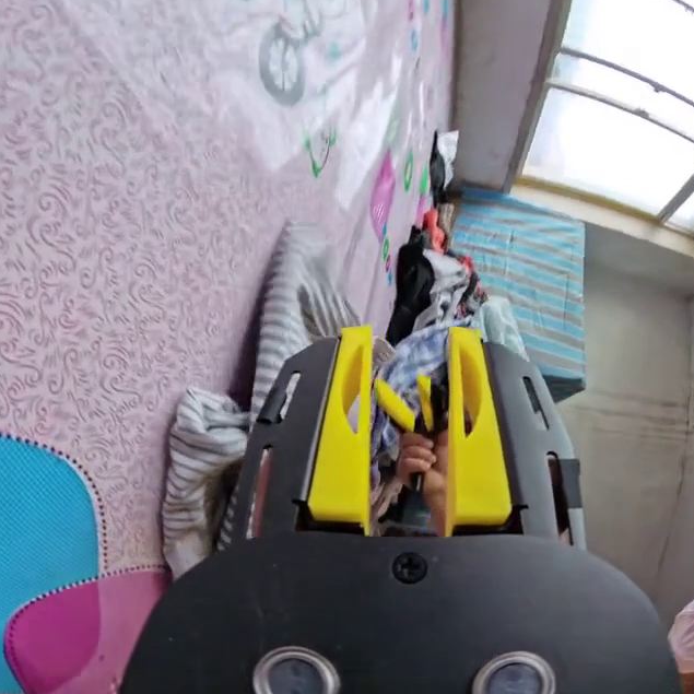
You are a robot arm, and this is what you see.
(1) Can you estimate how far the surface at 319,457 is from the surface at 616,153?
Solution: It comes to 2447 mm.
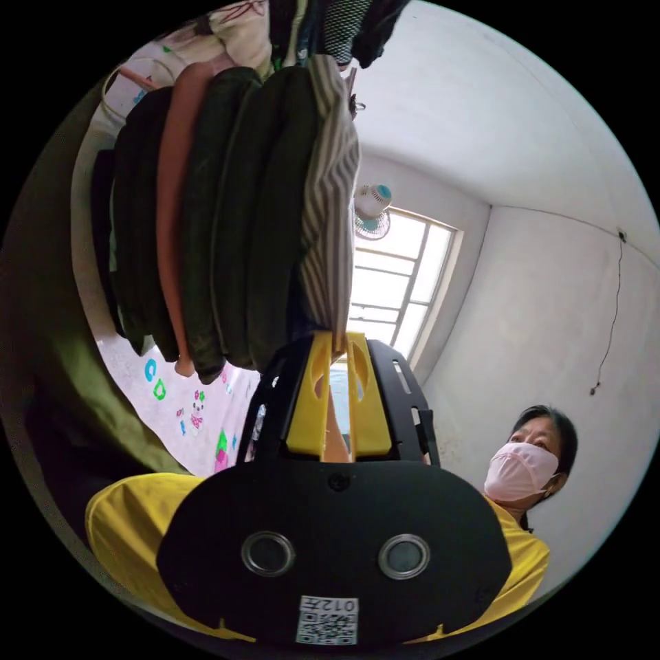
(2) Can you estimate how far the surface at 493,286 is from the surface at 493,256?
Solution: It comes to 439 mm.
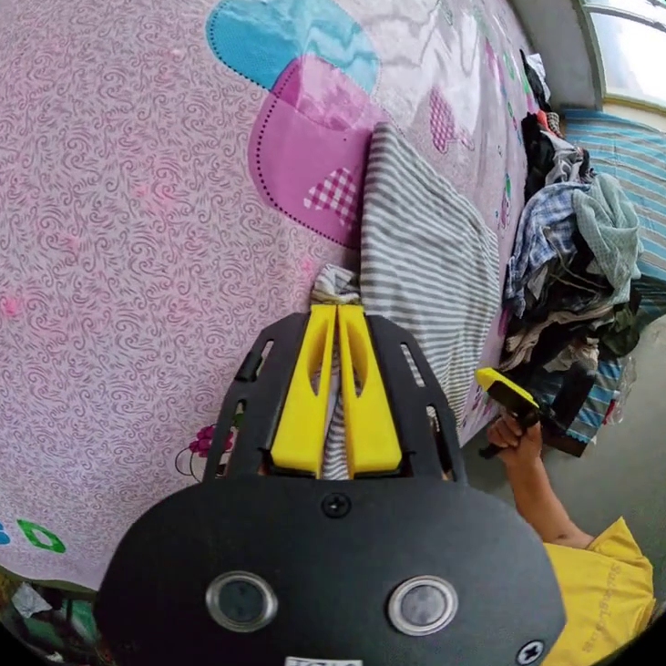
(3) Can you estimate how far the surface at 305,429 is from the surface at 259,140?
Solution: It comes to 157 mm.
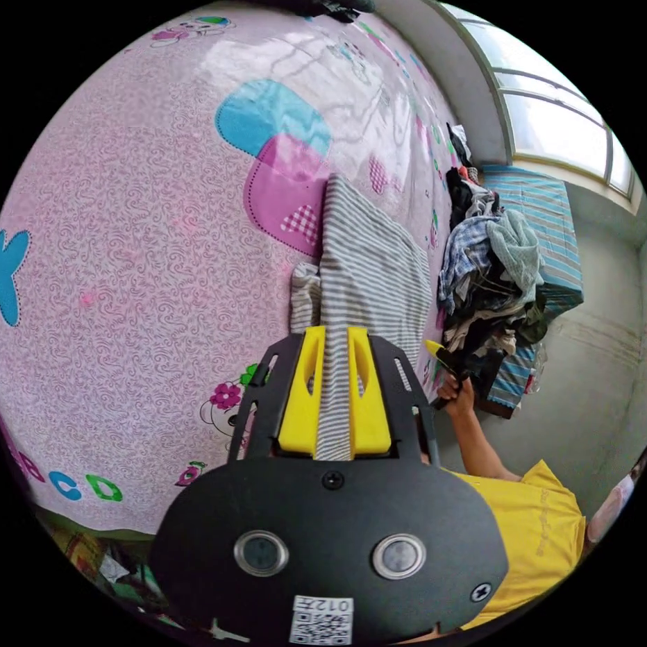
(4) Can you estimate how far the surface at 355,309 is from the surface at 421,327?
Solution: It comes to 275 mm.
